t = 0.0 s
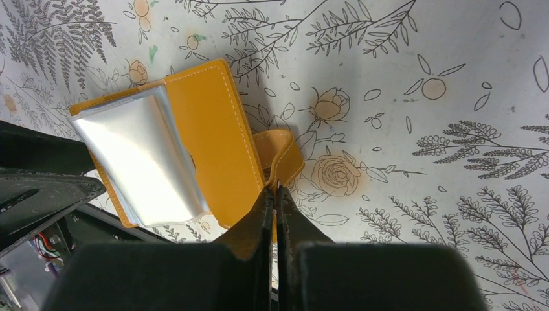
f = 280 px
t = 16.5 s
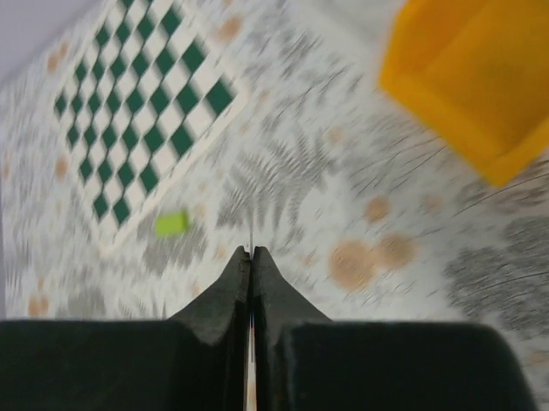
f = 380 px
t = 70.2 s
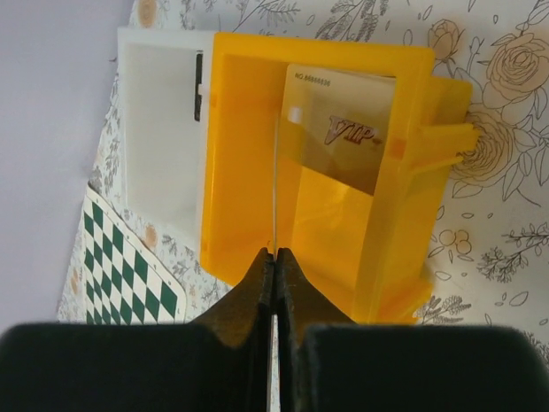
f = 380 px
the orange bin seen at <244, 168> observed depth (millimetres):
235
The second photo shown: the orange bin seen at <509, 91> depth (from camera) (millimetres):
283
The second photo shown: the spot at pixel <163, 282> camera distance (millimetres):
472
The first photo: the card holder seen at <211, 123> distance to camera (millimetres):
146
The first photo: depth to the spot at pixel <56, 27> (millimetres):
216
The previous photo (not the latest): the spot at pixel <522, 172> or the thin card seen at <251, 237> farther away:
thin card seen at <251, 237>
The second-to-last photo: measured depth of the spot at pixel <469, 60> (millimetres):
298
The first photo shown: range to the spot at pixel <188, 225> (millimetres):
241
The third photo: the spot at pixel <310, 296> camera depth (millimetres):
94
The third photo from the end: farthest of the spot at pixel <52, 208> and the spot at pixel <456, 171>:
spot at pixel <52, 208>
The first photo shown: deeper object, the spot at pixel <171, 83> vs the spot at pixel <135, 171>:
spot at pixel <135, 171>
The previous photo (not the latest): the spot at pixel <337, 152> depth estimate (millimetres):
358
